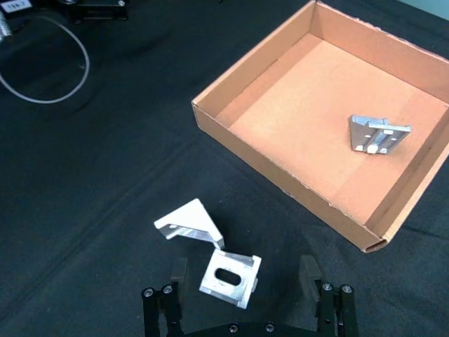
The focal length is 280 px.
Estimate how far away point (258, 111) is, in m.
0.30
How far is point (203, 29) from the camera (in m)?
0.37
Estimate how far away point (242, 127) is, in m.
0.29
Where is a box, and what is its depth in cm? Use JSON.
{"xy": [279, 109], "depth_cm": 29.9}
